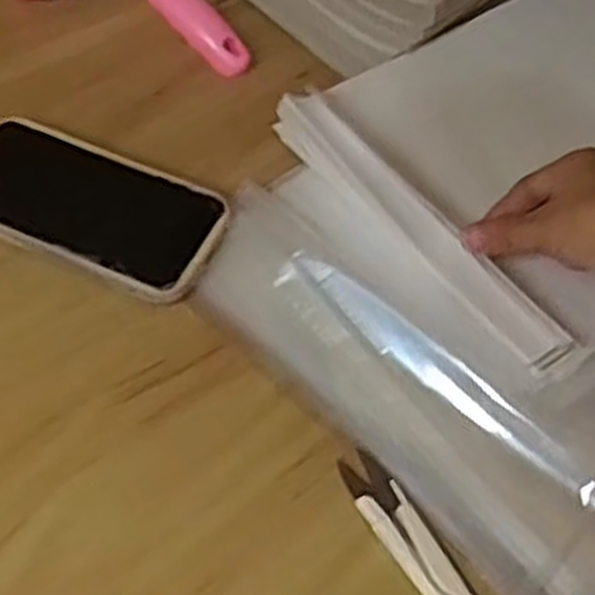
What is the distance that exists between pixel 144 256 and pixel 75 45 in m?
0.197

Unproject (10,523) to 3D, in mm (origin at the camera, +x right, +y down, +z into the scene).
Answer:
(-131, 102, 459)

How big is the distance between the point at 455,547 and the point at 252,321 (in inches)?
6.08

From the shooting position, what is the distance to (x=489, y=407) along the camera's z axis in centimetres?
49.8

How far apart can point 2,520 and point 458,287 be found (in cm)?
25.2

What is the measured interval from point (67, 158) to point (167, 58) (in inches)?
4.46

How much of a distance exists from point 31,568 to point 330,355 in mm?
176

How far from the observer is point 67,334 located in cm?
51.2

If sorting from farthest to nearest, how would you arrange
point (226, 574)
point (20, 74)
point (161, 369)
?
point (20, 74)
point (161, 369)
point (226, 574)

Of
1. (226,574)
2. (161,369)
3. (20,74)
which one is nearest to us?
(226,574)

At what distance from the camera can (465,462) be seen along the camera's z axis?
48.9 cm

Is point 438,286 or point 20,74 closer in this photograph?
point 438,286

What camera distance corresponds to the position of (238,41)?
25.42 inches

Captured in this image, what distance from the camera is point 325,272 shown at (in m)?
0.531

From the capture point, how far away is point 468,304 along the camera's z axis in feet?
1.690

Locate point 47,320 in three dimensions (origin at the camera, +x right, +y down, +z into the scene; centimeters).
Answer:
(-13.2, 1.1, 51.6)

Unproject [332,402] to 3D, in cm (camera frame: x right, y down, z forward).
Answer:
(1.8, 5.3, 50.6)

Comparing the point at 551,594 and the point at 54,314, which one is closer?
the point at 551,594

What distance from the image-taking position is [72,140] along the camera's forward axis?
583mm

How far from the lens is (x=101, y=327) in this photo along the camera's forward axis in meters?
0.515

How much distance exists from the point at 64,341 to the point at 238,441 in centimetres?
10.6

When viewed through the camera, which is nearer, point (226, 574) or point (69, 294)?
point (226, 574)

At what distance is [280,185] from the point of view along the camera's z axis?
59.8 centimetres
